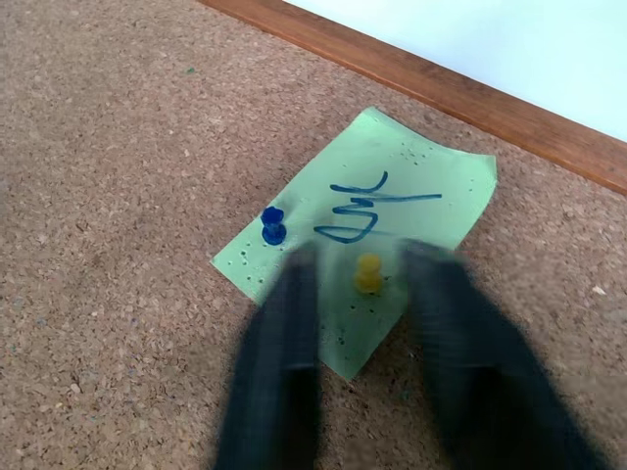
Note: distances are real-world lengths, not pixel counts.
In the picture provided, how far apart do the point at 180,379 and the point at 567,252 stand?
0.115m

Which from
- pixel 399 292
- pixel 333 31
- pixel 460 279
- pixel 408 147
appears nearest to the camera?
pixel 460 279

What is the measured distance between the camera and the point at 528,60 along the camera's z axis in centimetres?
15.9

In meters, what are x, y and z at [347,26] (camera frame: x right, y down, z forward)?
(0.016, -0.088, 0.161)

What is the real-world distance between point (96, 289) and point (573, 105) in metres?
0.181

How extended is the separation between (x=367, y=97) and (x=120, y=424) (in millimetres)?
131

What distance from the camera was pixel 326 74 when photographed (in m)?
0.151

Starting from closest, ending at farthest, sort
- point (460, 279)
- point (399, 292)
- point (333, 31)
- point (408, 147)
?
1. point (460, 279)
2. point (399, 292)
3. point (408, 147)
4. point (333, 31)

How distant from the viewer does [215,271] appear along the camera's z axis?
11.4cm

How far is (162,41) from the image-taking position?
0.165 metres

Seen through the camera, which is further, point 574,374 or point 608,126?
point 608,126

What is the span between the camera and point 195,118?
143 mm

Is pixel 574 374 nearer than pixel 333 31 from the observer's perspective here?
Yes

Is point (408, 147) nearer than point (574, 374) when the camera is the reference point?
No

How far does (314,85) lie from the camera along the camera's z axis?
0.148 metres

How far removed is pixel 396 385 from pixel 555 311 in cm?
4.9

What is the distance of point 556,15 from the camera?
0.561 feet

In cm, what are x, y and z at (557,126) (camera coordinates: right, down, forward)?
(8.6, -3.7, 13.2)

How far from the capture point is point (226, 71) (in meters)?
0.154

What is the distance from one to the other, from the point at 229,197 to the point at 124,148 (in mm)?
46

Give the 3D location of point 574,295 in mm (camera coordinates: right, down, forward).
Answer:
(74, 17, 106)

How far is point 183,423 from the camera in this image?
3.76 inches
